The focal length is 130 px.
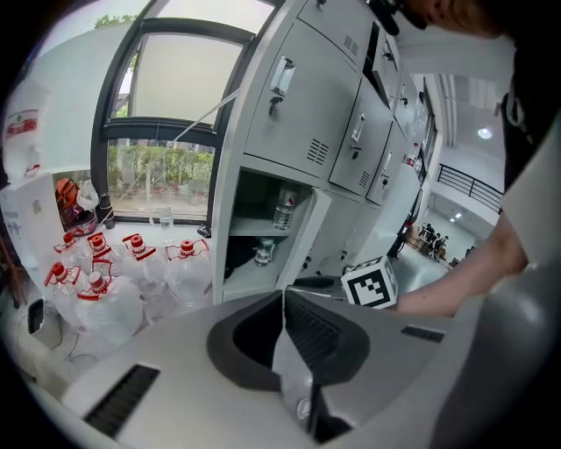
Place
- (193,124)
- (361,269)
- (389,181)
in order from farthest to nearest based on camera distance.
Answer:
1. (389,181)
2. (193,124)
3. (361,269)

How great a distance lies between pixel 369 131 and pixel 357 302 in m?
0.573

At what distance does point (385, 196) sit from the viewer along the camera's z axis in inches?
26.40

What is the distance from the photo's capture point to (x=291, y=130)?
294 mm

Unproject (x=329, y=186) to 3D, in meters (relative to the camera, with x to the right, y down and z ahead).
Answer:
(0.169, -0.136, 0.440)

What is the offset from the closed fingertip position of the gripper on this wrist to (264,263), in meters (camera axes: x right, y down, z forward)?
(-0.090, 0.134, 0.509)

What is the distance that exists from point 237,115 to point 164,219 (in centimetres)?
73.9

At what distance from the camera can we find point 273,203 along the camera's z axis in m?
0.704

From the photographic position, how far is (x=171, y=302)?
564 mm

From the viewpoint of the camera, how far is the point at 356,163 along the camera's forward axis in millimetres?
435

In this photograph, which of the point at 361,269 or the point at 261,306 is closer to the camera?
the point at 261,306

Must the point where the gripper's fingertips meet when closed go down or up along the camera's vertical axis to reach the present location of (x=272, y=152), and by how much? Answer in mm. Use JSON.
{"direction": "up", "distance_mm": 235}

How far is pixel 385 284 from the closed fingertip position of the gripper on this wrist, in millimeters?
149

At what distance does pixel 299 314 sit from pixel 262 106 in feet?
1.223

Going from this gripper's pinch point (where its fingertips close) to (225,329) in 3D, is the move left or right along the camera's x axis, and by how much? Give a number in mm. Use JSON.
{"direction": "left", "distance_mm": 35}

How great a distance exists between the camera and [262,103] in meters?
0.235

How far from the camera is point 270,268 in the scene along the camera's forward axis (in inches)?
24.71

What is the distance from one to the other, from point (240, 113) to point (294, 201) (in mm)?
338

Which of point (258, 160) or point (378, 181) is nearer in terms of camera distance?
point (258, 160)

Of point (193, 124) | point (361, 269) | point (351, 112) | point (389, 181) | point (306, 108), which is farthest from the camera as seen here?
point (389, 181)

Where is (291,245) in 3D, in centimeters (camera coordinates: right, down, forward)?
(4.3, 8.5, 54.8)

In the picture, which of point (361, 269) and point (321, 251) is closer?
point (361, 269)

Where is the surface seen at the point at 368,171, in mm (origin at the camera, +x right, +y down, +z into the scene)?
(381, -234, 492)

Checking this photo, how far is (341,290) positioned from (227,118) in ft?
3.449

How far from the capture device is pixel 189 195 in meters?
0.898

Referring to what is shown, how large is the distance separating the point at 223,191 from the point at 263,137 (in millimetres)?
163

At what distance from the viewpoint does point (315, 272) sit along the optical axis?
2.253 feet
